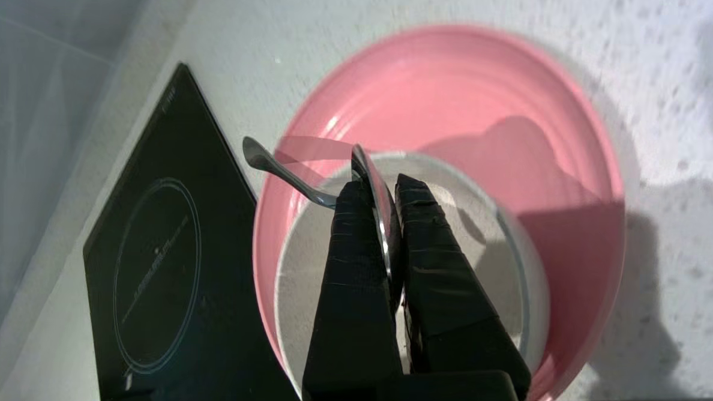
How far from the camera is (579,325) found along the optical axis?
142mm

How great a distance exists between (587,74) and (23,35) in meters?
0.618

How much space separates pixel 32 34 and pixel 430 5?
0.523 metres

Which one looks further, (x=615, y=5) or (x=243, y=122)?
(x=243, y=122)

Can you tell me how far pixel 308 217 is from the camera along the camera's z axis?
19.7 centimetres

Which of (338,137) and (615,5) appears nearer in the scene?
(615,5)

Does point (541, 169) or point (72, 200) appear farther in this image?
point (72, 200)

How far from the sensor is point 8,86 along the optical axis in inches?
19.78

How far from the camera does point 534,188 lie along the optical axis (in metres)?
0.165

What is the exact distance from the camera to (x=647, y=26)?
0.153m

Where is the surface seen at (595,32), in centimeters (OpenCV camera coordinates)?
(10.0, -7.0, 16.5)

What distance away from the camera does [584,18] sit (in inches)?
6.63

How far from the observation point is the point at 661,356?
0.433 feet

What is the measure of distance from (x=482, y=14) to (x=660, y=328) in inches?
6.35

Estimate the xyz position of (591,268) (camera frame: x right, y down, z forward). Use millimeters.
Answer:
(86, 25, 143)

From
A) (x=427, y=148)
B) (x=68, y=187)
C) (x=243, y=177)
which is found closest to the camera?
(x=427, y=148)

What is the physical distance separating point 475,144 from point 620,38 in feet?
0.227

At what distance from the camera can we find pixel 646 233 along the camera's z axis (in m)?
0.142

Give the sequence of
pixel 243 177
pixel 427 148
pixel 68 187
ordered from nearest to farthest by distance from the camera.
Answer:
pixel 427 148 < pixel 243 177 < pixel 68 187

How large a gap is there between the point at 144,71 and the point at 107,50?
54 mm

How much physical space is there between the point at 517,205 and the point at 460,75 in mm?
68

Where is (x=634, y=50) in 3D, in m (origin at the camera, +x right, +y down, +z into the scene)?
(0.108, -0.059, 0.154)

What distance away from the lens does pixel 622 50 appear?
157mm
